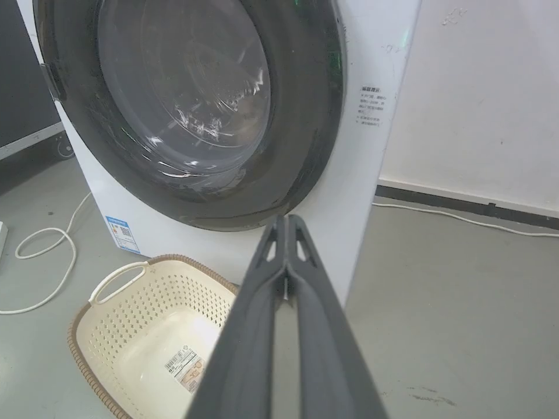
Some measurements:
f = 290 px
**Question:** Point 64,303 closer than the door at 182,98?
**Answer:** Nope

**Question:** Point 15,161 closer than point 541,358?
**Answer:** Nope

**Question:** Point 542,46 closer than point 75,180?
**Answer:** Yep

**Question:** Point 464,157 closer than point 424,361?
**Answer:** Nope

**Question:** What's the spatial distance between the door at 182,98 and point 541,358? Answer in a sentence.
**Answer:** From the door at 182,98 to point 541,358 it is 34.4 in.

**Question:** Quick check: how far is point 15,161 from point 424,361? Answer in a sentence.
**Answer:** The distance of point 15,161 from point 424,361 is about 64.3 in.

